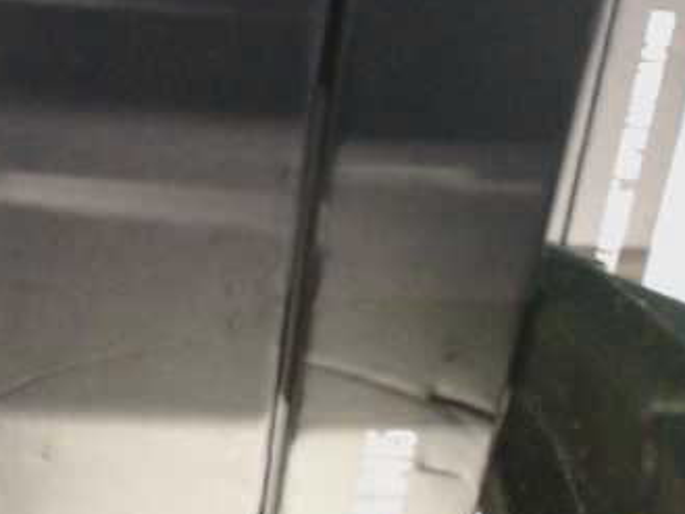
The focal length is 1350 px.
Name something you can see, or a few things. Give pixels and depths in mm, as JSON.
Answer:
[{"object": "held box", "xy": [242, 200], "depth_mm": 113}]

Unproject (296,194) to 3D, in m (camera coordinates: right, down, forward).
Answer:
(-0.004, -0.005, 0.113)

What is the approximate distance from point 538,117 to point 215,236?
2.9 centimetres

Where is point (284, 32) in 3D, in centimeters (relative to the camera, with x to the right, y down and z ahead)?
(-0.4, -1.7, 10.4)

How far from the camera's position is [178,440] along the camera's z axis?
12.9 cm

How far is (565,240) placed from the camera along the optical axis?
31.2 cm

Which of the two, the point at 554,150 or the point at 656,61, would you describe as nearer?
the point at 554,150

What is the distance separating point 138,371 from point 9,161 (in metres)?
0.025

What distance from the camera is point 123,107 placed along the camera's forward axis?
106 mm

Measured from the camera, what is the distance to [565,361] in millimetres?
119

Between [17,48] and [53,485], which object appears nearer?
[17,48]

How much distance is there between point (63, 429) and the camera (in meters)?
0.127

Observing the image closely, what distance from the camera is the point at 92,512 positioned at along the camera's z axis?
134 mm

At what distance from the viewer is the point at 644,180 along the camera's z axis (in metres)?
0.308

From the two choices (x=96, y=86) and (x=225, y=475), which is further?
(x=225, y=475)

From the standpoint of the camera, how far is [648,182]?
30.8cm

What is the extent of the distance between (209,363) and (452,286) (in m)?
0.023
